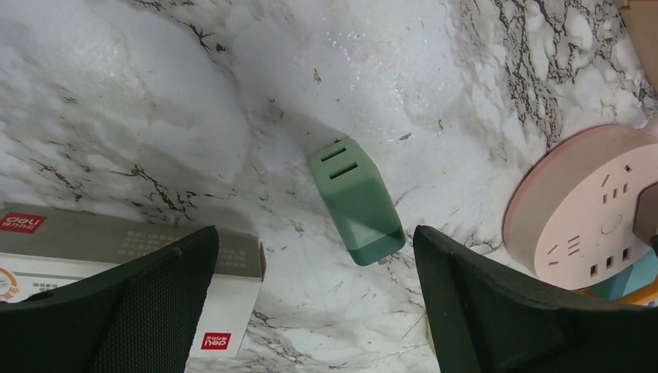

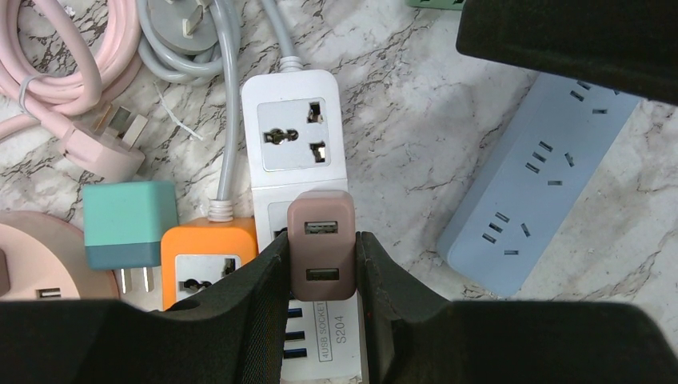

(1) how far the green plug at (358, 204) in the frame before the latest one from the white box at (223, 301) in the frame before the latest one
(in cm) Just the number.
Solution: 8
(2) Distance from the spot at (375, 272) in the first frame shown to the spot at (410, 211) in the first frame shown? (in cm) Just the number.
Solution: 5
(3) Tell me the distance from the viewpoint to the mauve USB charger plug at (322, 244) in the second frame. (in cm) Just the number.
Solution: 13
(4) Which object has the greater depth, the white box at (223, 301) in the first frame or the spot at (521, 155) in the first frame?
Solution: spot at (521, 155) in the first frame
